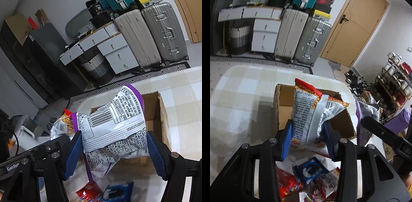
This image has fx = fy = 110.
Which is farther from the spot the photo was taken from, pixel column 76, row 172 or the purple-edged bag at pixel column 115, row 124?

Pixel column 76, row 172.

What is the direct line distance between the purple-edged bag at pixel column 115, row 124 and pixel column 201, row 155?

0.249 m.

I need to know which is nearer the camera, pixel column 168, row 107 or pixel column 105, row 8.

Pixel column 168, row 107.

